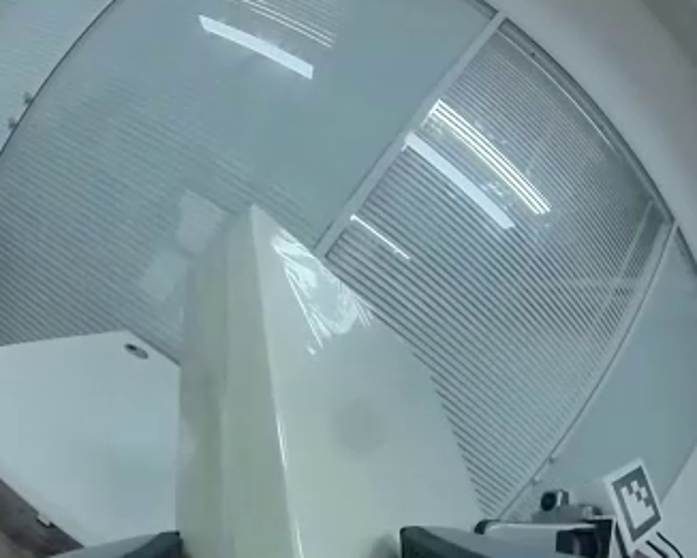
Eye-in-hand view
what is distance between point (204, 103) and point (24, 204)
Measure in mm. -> 626 millimetres
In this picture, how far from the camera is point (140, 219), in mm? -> 802 millimetres
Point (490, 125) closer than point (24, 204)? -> no
